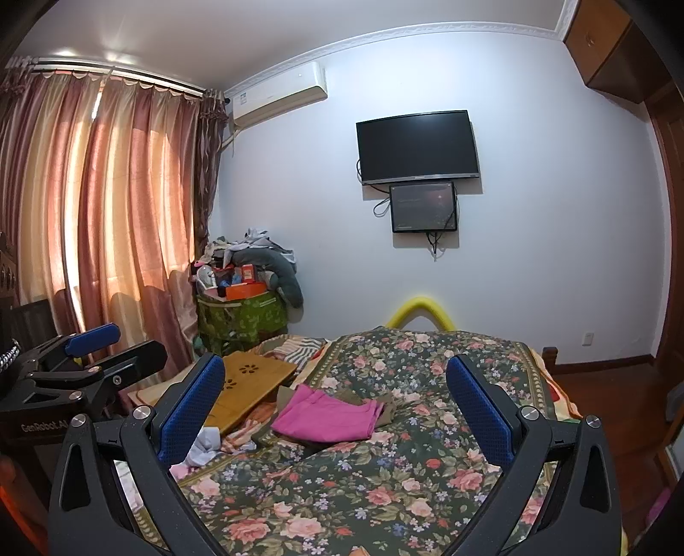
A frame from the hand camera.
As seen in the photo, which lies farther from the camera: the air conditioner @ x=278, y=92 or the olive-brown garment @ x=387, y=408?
The air conditioner.
